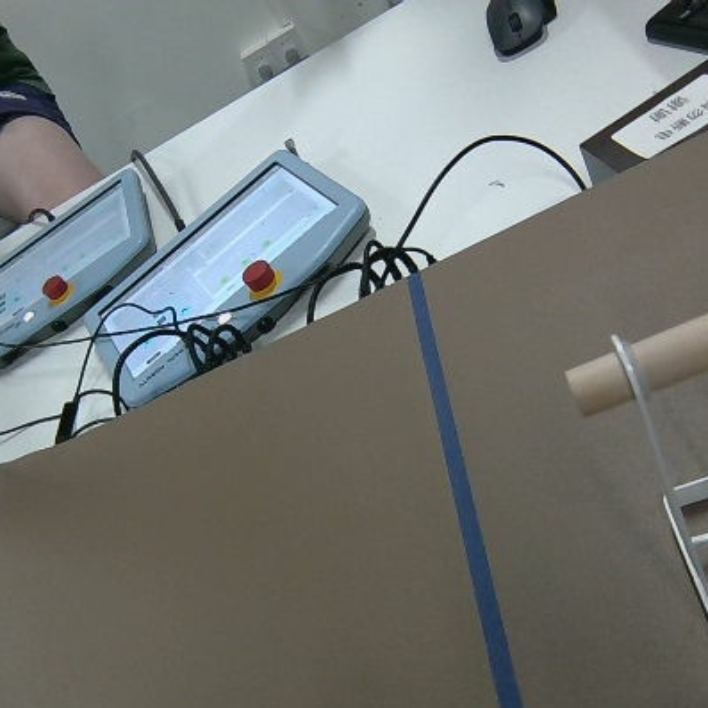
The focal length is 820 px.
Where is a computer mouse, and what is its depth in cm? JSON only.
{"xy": [525, 27], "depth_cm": 85.3}
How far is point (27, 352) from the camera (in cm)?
100.4
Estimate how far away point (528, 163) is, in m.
0.75
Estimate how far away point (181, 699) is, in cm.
43.8
